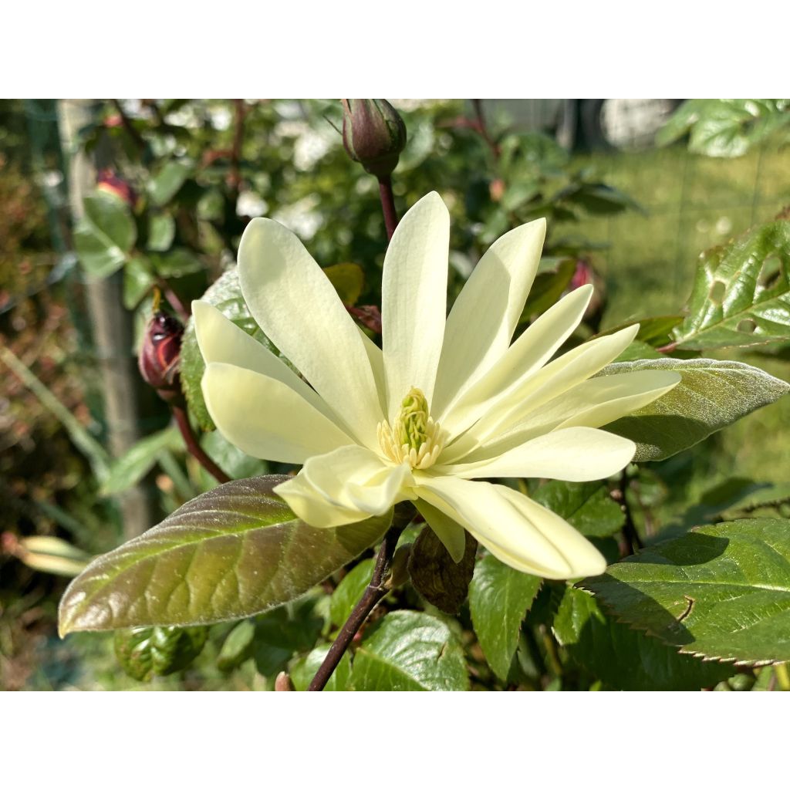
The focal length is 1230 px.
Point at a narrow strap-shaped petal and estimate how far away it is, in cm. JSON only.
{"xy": [308, 323], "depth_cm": 31.1}
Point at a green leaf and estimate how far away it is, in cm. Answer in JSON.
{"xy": [213, 562], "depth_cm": 27.4}
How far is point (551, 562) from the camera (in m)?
0.26
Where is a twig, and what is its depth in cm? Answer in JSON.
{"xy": [367, 596], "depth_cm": 29.3}
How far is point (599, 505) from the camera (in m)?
0.39
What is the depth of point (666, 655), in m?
0.33
